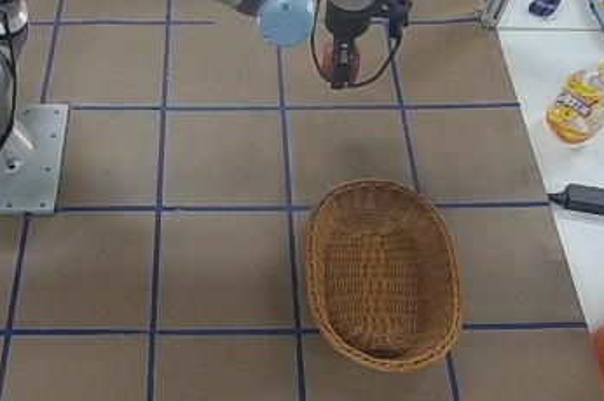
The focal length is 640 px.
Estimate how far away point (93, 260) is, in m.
1.13
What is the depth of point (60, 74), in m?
1.34
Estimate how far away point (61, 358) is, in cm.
104.2
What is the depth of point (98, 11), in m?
1.44
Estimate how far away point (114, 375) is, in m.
1.03
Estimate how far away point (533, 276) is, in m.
1.10
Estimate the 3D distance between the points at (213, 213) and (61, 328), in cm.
33.6
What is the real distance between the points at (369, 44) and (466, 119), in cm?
27.3
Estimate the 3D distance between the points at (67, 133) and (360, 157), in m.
0.57
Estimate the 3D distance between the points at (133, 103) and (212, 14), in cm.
30.2
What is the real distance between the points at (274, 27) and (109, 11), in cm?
73.3
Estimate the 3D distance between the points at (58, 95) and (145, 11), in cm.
29.9
